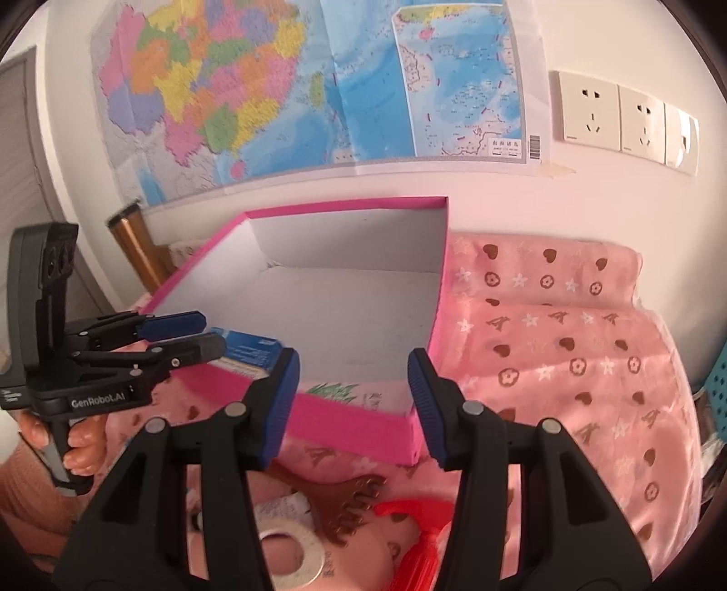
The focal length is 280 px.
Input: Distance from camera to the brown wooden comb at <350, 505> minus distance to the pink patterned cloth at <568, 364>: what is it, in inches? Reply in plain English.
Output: Roughly -1.6 inches.
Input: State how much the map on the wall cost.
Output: Can't tell from the photo
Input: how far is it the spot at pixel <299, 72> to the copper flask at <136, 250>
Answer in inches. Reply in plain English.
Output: Estimated: 17.3 inches.
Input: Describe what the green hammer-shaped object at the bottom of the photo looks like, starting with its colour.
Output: The hammer-shaped object at the bottom is bright red, not green.
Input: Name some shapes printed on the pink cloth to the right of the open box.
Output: Hearts and stars
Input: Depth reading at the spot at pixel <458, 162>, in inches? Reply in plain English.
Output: It's about 11.1 inches away.
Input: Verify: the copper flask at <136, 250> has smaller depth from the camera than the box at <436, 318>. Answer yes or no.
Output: no
